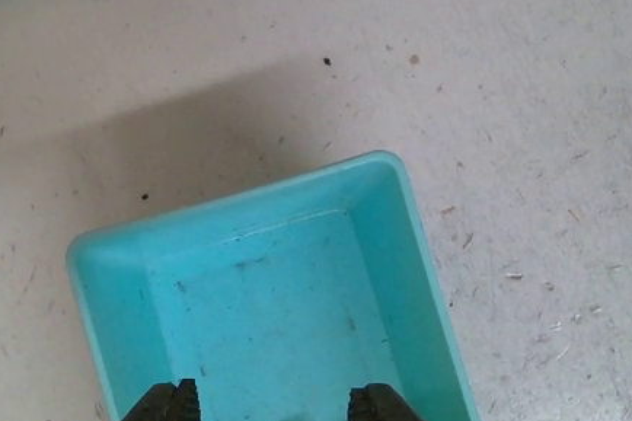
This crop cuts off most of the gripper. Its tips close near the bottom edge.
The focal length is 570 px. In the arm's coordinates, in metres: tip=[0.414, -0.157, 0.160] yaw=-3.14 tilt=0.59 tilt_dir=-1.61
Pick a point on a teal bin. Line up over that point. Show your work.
Teal bin: at (289, 293)
Where the gripper would land: (274, 345)
Offset right in the image ≈ 0.006 m
Offset up in the image ≈ 0.021 m
Image right, in the arm's axes = (cos(yaw), sin(yaw)) = (cos(-3.14), sin(-3.14)) = (-1.000, -0.002)
Image up, in the arm's axes = (-sin(yaw), cos(yaw)) = (0.002, -1.000)
Move = offset right × image right + offset up × image up = 0.006 × (-1.000, -0.002) + 0.021 × (0.002, -1.000) = (-0.006, -0.021) m
Target = tip + move = (0.414, -0.157) + (-0.006, -0.021) = (0.408, -0.178) m
Distance to move = √((-0.006)² + (-0.021)²) = 0.022 m
Lined up before the move (within 0.02 m)? 0.022 ≥ 0.02, so no
